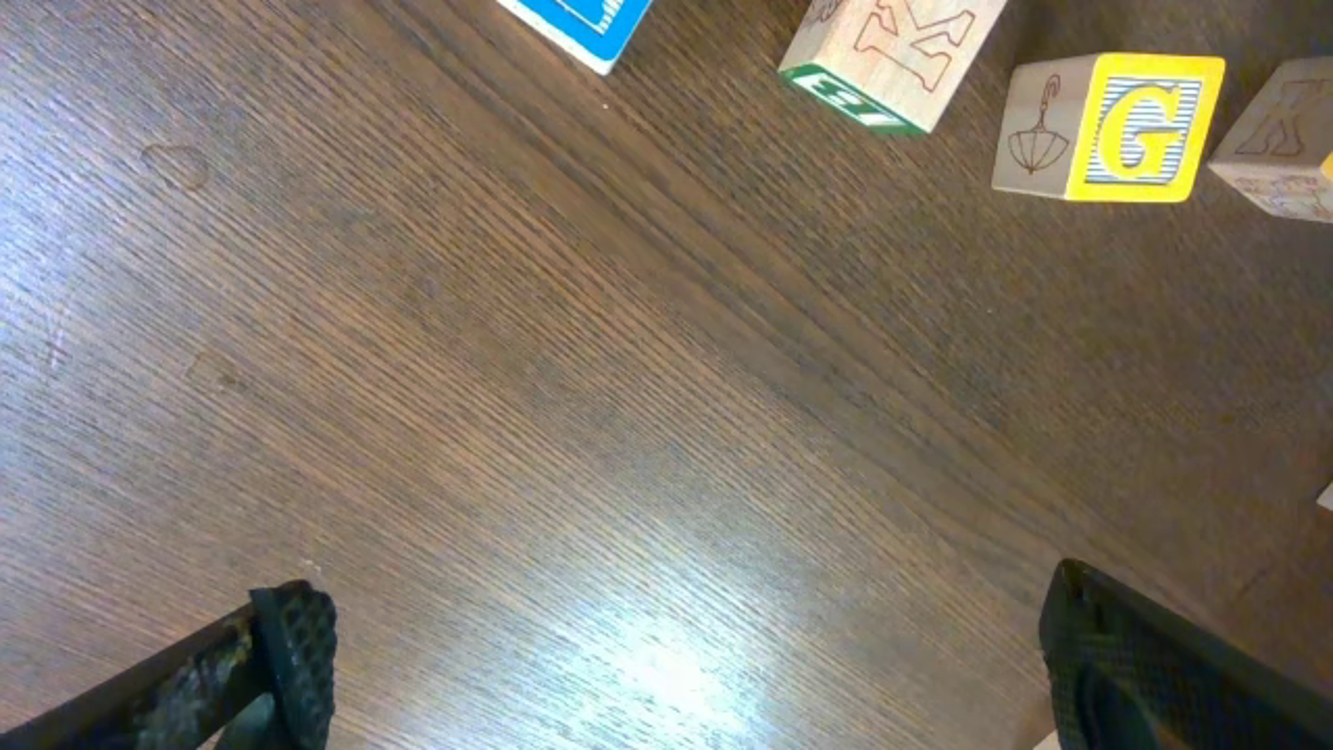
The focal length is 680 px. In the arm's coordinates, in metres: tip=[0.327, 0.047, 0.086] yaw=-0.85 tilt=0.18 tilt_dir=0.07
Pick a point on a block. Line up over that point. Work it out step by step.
Block: pixel (1109, 113)
Where the gripper would land: (626, 390)
Offset right in the picture ≈ 0.103 m
Offset up in the picture ≈ 0.072 m
Picture right, in the arm's axes = (cos(yaw), sin(yaw)) = (cos(-0.85), sin(-0.85)) = (0.660, -0.751)
Picture up, in the arm's axes = (-sin(yaw), cos(yaw)) = (0.751, 0.660)
Move = offset right * picture right + offset up * picture up = 0.103 * (0.660, -0.751) + 0.072 * (0.751, 0.660) = (0.122, -0.030) m
Target = tip + move = (0.327, 0.047) + (0.122, -0.030) = (0.449, 0.017) m
Length of the move = sqrt(0.122^2 + (-0.030)^2) = 0.126 m
Lined up to begin with (within 0.02 m)? 0.126 >= 0.02, so no
